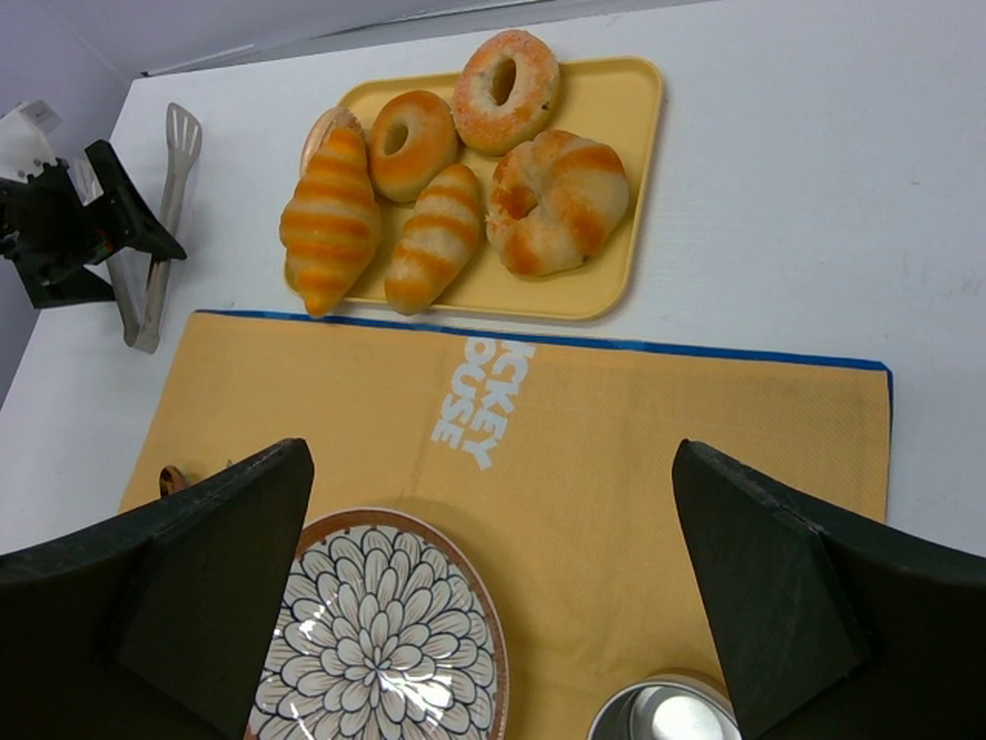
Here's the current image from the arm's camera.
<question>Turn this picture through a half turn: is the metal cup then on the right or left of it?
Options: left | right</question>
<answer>left</answer>
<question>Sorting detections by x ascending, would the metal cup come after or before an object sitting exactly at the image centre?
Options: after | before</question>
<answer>after</answer>
